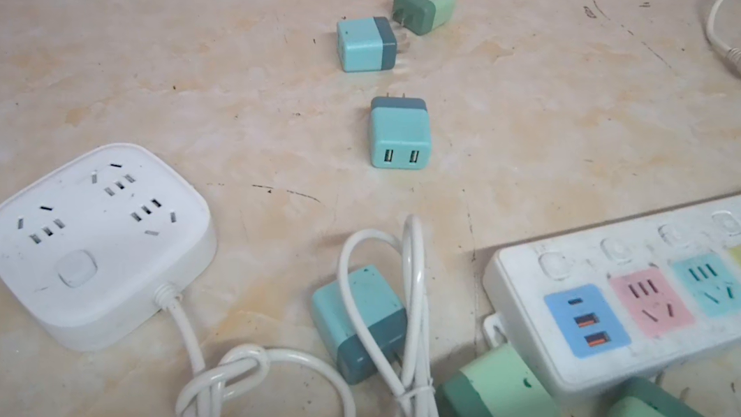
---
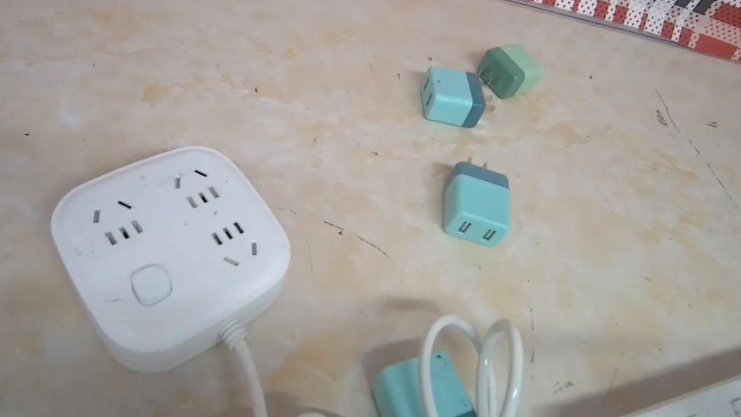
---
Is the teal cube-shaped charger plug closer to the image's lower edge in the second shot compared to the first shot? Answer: yes
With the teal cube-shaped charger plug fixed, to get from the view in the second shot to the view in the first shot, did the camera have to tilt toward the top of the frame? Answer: no
